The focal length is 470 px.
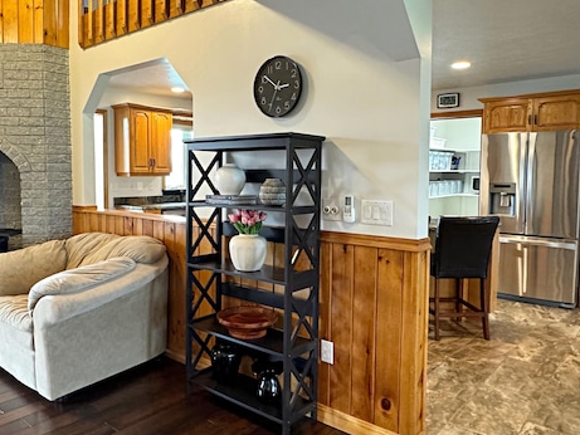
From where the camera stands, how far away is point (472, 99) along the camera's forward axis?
5510mm

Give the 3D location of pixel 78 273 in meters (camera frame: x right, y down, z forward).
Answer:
(-1.29, 0.34, 2.82)

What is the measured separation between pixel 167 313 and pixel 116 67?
6.55 feet

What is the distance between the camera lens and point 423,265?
91.6 inches

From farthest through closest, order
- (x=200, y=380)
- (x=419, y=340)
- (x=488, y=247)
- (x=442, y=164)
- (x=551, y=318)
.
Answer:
(x=442, y=164) > (x=551, y=318) > (x=488, y=247) > (x=200, y=380) > (x=419, y=340)

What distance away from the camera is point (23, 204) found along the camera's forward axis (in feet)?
13.2

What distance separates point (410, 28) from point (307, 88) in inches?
25.1

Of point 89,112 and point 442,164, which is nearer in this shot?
point 89,112

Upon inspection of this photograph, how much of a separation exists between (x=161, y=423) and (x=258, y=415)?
0.53 meters

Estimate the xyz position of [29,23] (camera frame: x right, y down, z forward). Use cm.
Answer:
(-226, -169, 390)

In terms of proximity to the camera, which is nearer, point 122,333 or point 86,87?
point 122,333

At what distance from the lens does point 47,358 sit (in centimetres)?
263

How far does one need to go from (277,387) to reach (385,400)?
0.56m

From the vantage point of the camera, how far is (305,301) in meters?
2.50

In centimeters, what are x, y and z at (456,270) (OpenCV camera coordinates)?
(131, 42, 386)

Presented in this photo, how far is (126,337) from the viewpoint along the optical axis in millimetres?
3031

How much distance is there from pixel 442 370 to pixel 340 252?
1.45 m

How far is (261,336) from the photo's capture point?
2.58 meters

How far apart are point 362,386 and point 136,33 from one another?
2920 millimetres

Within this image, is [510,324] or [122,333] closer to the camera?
[122,333]

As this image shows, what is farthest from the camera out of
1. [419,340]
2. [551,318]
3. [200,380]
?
[551,318]

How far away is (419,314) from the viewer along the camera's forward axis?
2.31 metres

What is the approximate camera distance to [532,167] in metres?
4.99
